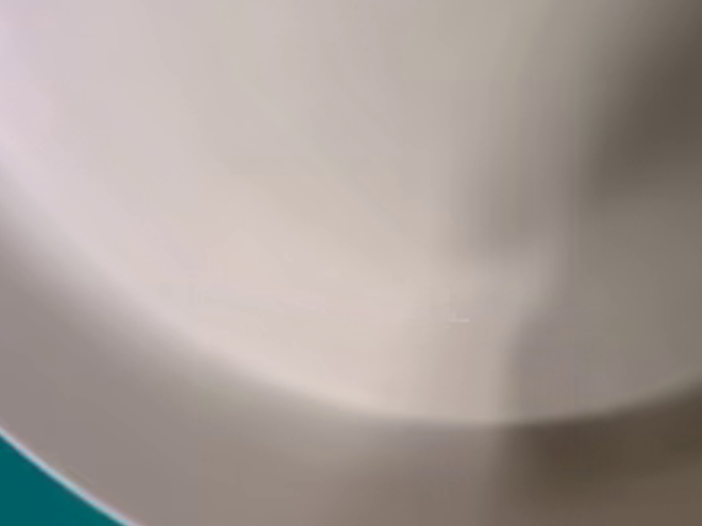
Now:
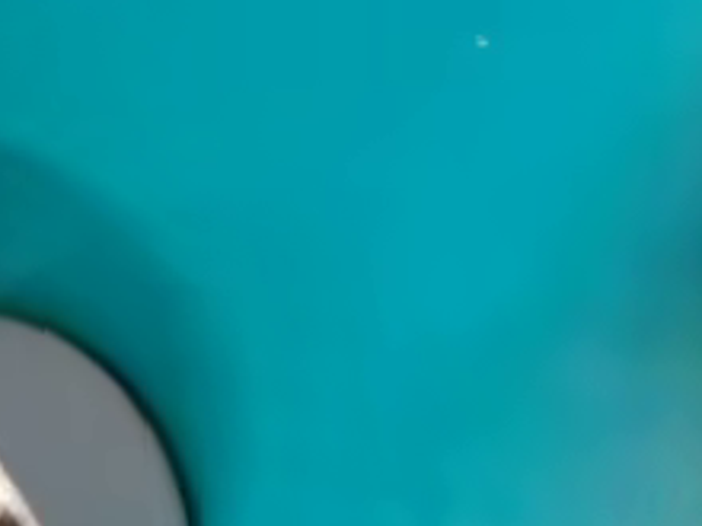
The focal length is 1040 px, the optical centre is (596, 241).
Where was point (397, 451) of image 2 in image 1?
out of view
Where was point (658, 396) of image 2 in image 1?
out of view
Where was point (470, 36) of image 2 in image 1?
out of view
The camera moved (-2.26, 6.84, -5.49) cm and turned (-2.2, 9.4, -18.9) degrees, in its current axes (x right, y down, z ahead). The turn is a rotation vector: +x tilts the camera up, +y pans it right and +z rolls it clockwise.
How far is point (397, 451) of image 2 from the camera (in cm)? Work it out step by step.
Same point in image 1: out of view, so can't triangulate
Depth by eye ≈ 22.4 cm
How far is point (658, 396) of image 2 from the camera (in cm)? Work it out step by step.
Same point in image 1: out of view, so can't triangulate
Depth by eye ≈ 19.9 cm
